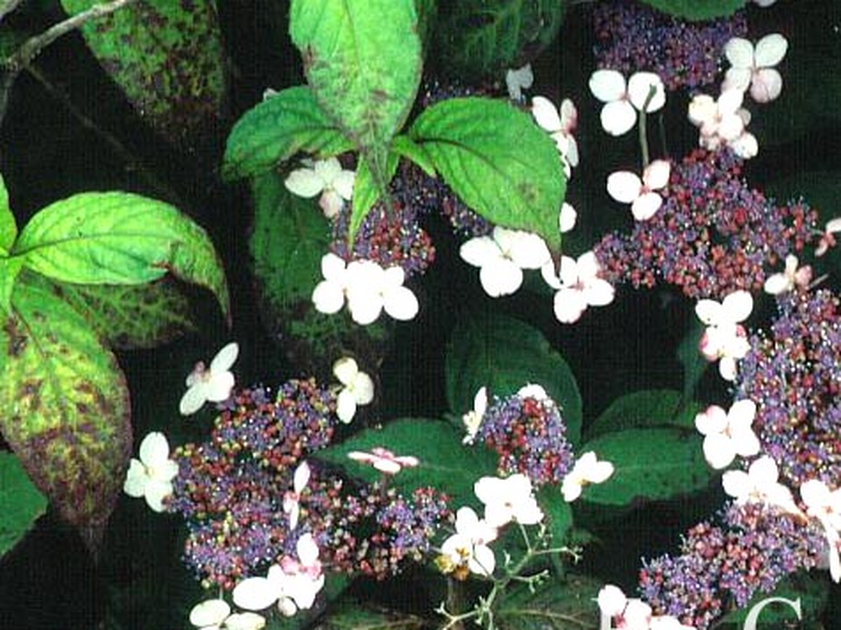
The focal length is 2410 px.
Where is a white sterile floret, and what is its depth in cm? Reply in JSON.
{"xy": [505, 259], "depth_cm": 77.2}
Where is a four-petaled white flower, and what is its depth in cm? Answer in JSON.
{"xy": [363, 291], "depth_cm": 74.9}
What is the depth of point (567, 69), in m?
0.797
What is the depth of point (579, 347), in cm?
83.2
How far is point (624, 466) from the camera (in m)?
0.772
